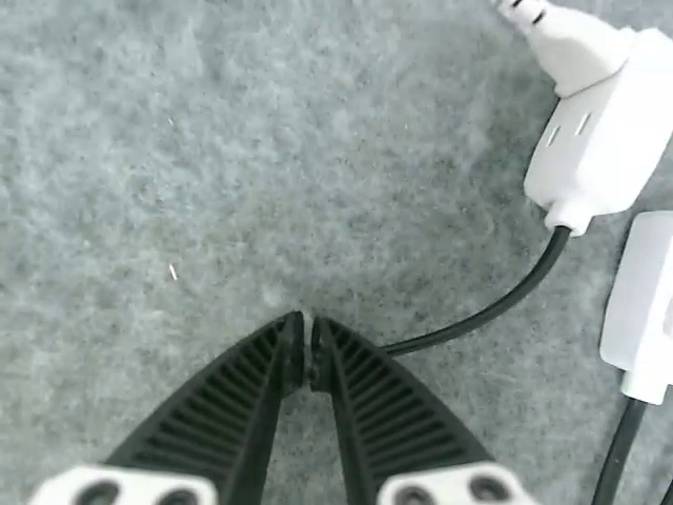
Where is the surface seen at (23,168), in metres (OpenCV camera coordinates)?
(-0.082, -0.021, 0.120)

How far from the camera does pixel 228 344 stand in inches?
4.99

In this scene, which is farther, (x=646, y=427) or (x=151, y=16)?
(x=646, y=427)

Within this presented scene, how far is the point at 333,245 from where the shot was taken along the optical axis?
132 mm

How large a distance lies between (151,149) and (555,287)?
0.400ft

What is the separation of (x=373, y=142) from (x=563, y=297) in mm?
74

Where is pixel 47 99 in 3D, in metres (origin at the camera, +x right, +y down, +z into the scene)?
(-0.077, -0.039, 0.121)

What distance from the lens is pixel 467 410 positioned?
0.453 ft

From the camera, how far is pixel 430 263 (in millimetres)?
137

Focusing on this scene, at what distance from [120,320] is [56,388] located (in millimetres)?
22

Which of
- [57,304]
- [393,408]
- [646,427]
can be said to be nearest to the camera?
[393,408]

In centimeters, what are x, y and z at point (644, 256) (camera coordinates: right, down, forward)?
(8.7, 0.1, 14.0)

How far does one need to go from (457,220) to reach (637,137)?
4.9 cm

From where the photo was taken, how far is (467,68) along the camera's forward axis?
141 millimetres

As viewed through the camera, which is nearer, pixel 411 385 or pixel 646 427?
pixel 411 385

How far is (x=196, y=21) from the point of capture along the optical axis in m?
0.13

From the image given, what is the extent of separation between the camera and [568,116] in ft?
0.44

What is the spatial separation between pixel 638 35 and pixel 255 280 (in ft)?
0.39

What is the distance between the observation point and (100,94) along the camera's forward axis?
0.406ft

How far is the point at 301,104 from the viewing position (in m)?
0.13

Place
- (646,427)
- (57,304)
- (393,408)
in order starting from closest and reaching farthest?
1. (393,408)
2. (57,304)
3. (646,427)

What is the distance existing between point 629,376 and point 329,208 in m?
0.10
